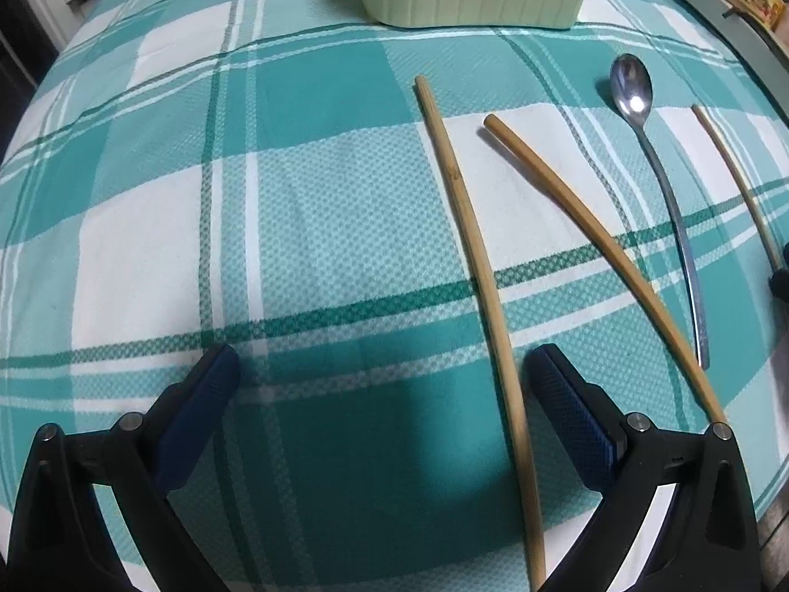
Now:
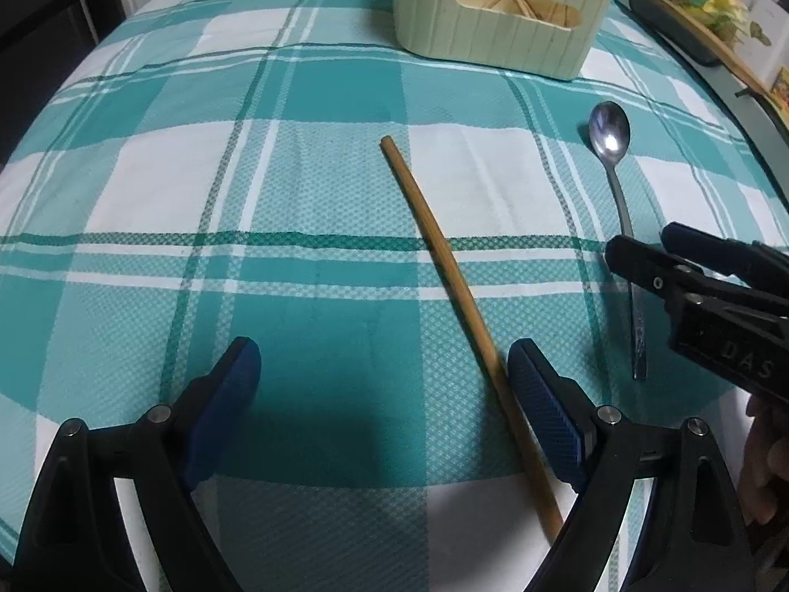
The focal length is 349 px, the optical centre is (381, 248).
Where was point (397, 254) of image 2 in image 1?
[451, 306]
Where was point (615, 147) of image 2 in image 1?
[641, 107]
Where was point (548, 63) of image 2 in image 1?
[546, 13]
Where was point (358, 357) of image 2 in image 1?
[437, 441]
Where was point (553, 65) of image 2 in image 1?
[551, 14]
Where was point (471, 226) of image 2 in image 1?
[525, 247]
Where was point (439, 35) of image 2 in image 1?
[420, 0]
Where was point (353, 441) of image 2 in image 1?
[450, 522]
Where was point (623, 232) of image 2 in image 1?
[669, 208]
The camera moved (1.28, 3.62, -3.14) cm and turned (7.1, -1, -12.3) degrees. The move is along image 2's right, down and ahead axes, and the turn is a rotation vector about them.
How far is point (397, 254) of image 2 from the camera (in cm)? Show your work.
Same point in image 1: (451, 306)
Lens distortion: small
Without the rotation = (451, 306) rotated by (-7.1, 1, 12.3) degrees = (440, 367)
Disparity in y = 367 - 254 = 113 px
Pixels from centre = 367 - 248 = 119 px
Depth = (focal length · move down - pixels from centre · move ahead) / disparity = (349 · 3.62 - 119 · (-3.14)) / 113 = (1263.38 - (-373.66)) / 113 = 1637.04 / 113 = 14.5 cm
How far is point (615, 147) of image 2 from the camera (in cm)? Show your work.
Same point in image 1: (641, 107)
Lens distortion: too large to triangulate
Depth ≈ 18.1 cm
